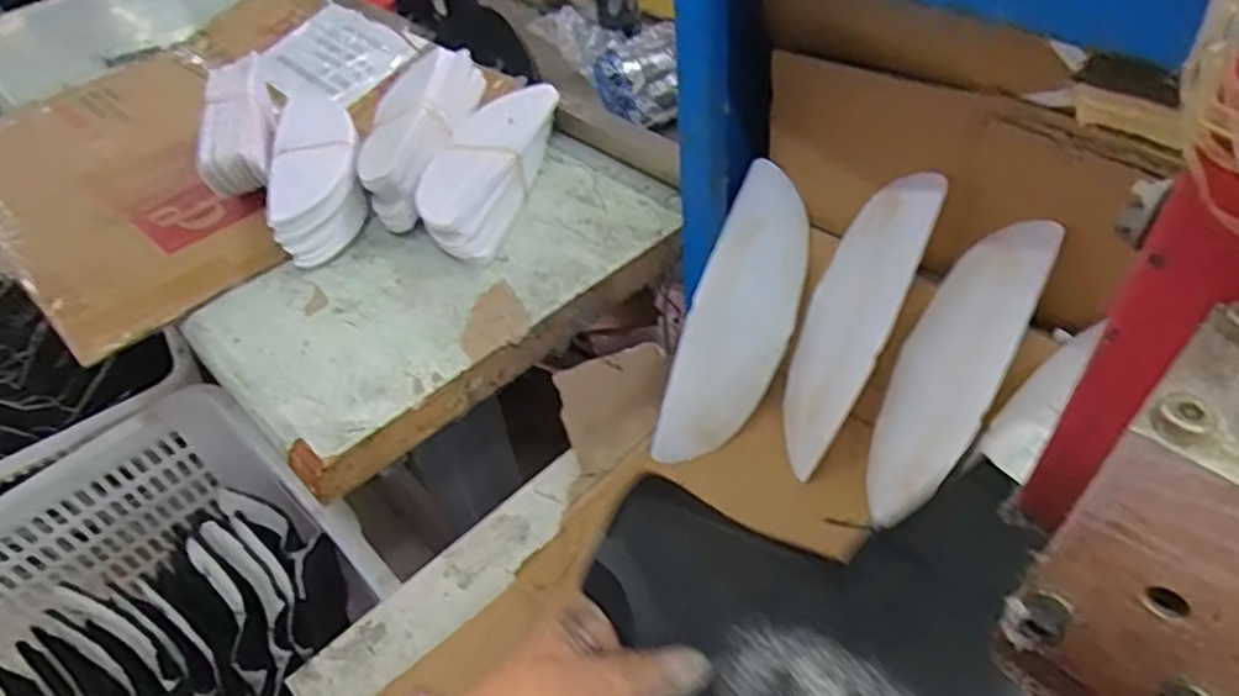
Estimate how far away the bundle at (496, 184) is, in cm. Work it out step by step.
Endpoints: (547, 83), (454, 258)
Actual size ≈ 18.6 cm
Apparent size = √((547 − 454)² + (258 − 83)²) = 198 px
Focal length ≈ 780 px
Distance from the camera = focal length × actual size / apparent size = 780 × 18.6 / 198 = 73.3 cm
